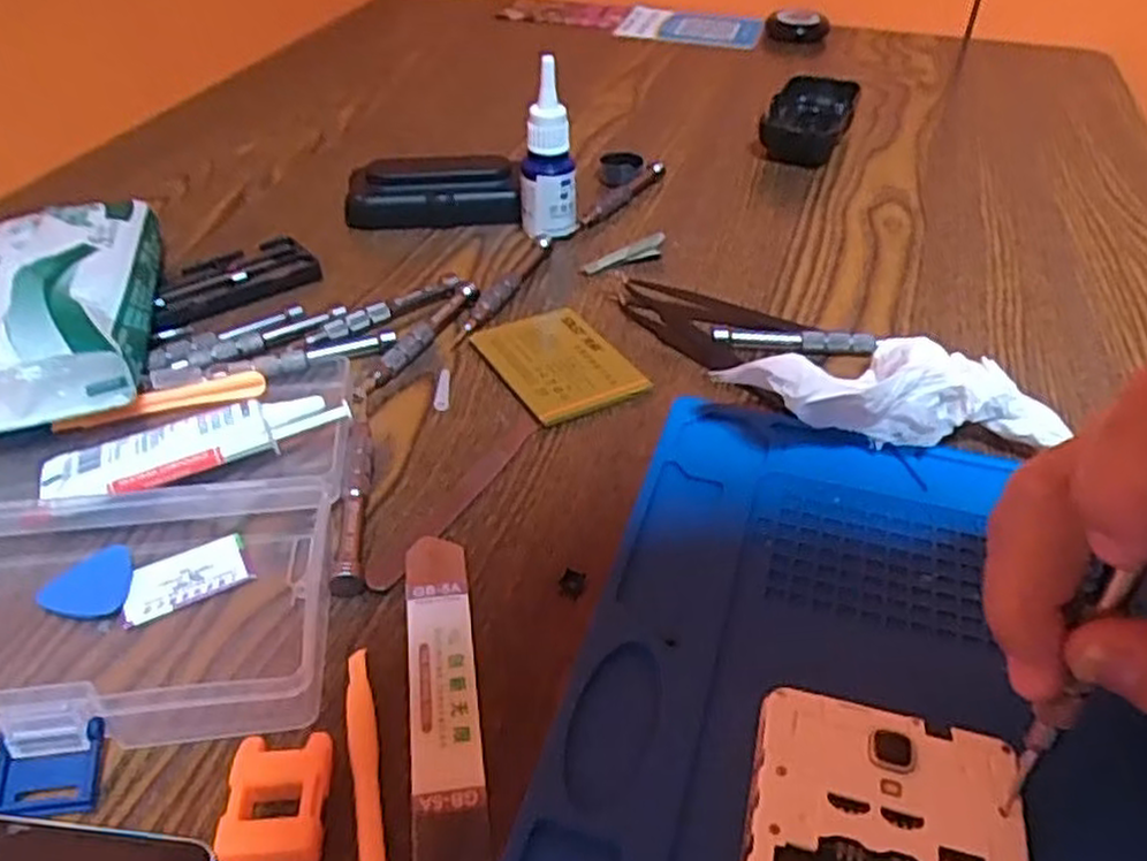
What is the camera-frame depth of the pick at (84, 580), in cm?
29.0
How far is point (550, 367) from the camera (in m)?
0.393
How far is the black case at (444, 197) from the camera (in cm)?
50.6
